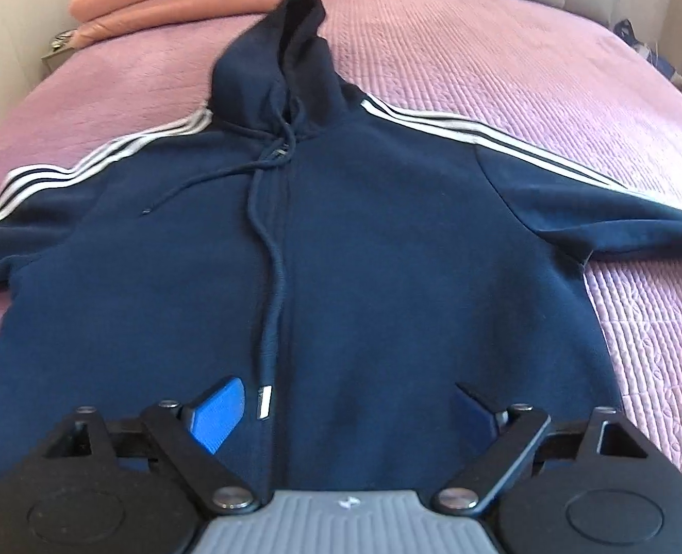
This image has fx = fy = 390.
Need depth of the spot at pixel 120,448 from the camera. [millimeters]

The spot at pixel 120,448 sits about 82 millimeters away.

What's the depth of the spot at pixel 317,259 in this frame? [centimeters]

The camera is 28.5 centimeters from the spot at pixel 317,259.

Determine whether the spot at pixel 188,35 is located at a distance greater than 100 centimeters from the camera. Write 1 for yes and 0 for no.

0

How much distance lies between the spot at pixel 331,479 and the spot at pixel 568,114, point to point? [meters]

roughly 0.558 meters

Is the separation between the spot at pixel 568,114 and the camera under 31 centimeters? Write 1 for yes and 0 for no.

0

